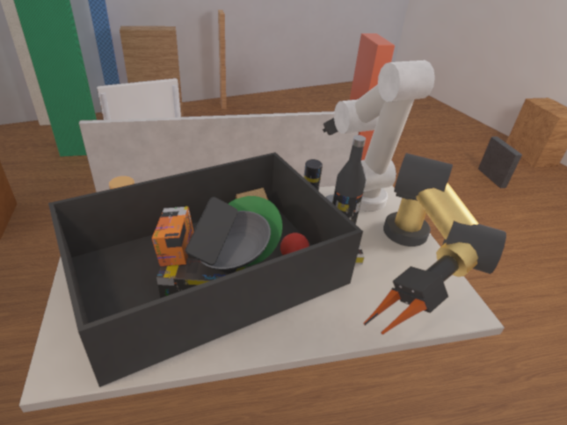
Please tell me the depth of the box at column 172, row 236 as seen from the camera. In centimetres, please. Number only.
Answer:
88.1
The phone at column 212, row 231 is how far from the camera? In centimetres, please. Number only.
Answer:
91.0
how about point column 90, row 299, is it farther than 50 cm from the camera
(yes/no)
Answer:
Yes.
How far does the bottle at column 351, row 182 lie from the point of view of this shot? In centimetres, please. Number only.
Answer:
104.7
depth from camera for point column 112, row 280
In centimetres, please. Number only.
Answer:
97.4
